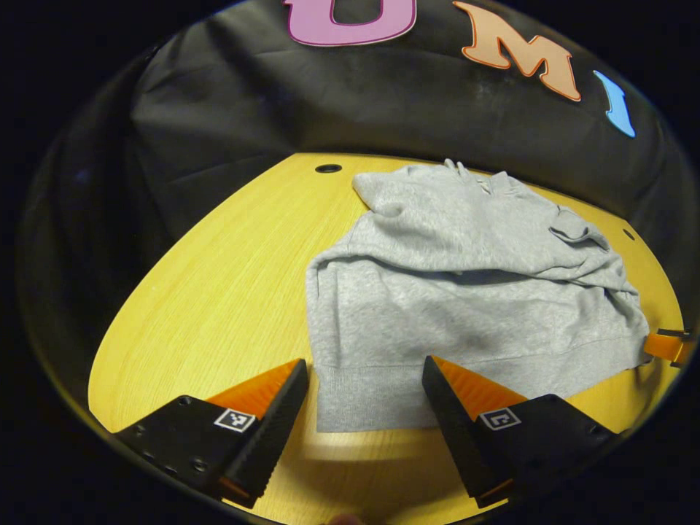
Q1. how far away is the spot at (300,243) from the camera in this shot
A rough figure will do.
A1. Approx. 26 centimeters

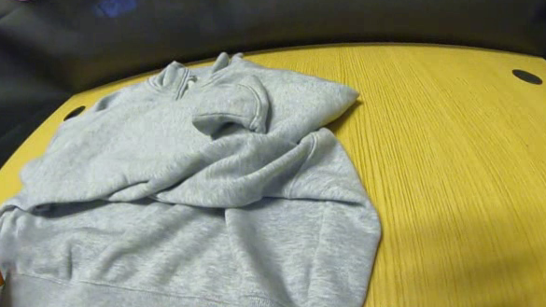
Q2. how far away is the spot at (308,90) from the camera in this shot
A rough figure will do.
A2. Approx. 31 centimeters

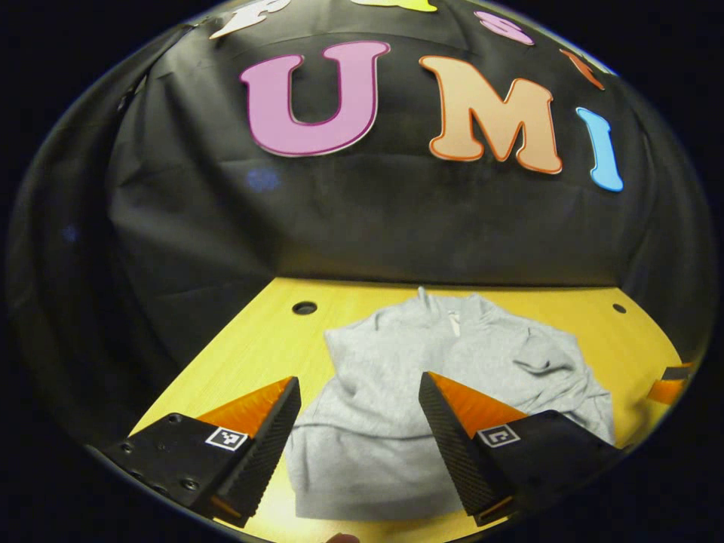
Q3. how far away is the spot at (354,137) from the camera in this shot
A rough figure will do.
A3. Approx. 39 centimeters

